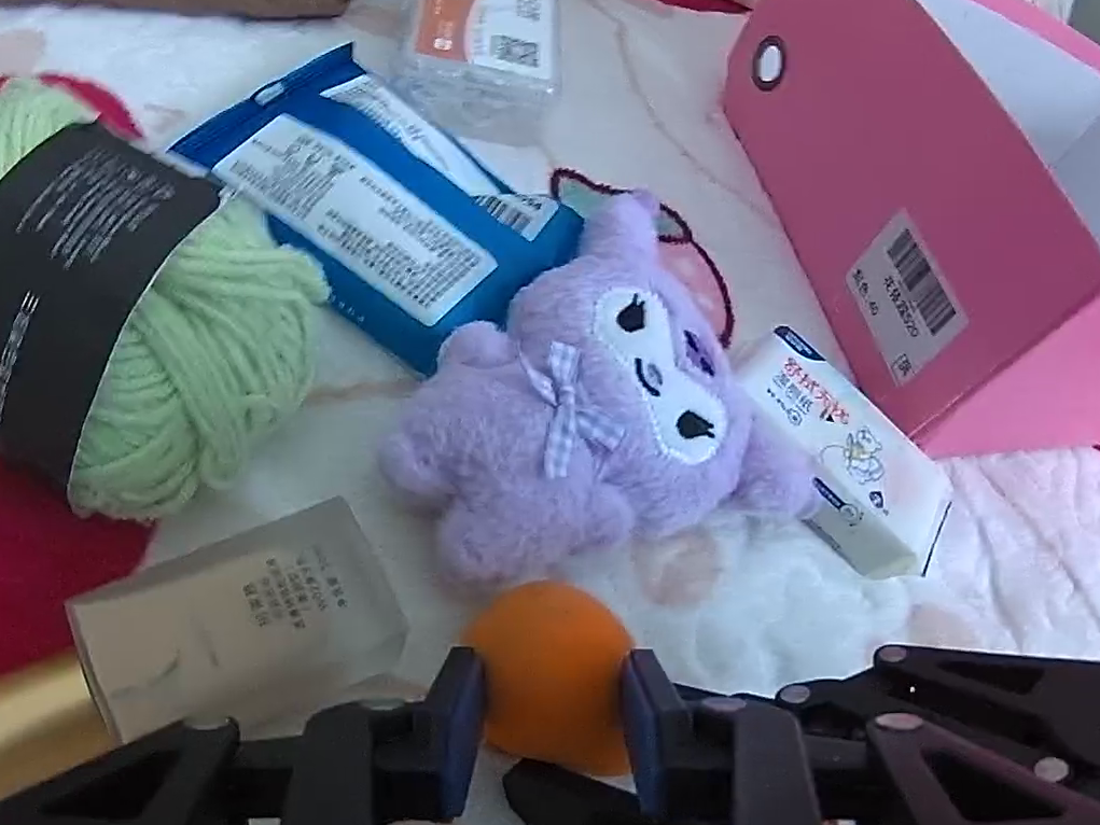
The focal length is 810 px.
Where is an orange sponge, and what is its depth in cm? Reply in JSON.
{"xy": [553, 652], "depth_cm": 14.7}
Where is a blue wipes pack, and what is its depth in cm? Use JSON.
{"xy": [421, 242], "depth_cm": 21.0}
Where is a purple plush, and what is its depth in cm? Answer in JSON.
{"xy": [595, 422], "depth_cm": 18.8}
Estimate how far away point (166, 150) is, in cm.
21.5
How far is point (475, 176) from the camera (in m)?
0.236
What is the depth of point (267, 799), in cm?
8.9
